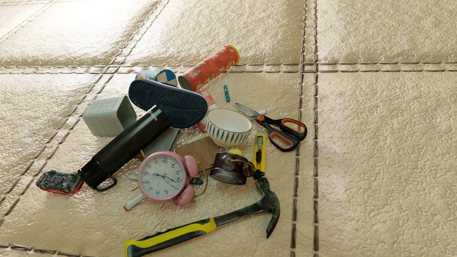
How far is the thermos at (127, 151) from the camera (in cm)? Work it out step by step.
Edges: (87, 185), (164, 114)
Physical size across the view ≈ 25.7 cm
Size in the image = √((164 − 87)² + (185 − 114)²) = 105 px
Focal length ≈ 330 px
Depth = focal length × physical size ÷ size in the image = 330 × 25.7 ÷ 105 = 80.8 cm
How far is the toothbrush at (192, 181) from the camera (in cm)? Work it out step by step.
Edges: (128, 177), (203, 181)
Physical size across the view ≈ 17.9 cm
Size in the image = √((203 − 128)² + (181 − 177)²) = 75 px
Depth = focal length × physical size ÷ size in the image = 330 × 17.9 ÷ 75 = 78.8 cm
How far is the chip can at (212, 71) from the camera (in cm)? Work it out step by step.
Edges: (182, 87), (237, 50)
Physical size across the view ≈ 21.7 cm
Size in the image = √((237 − 182)² + (87 − 50)²) = 66 px
Depth = focal length × physical size ÷ size in the image = 330 × 21.7 ÷ 66 = 108.5 cm
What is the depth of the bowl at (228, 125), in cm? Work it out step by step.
Edges: (205, 127), (252, 127)
Physical size across the view ≈ 11.6 cm
Size in the image = 252 − 205 = 47 px
Depth = focal length × physical size ÷ size in the image = 330 × 11.6 ÷ 47 = 81.4 cm
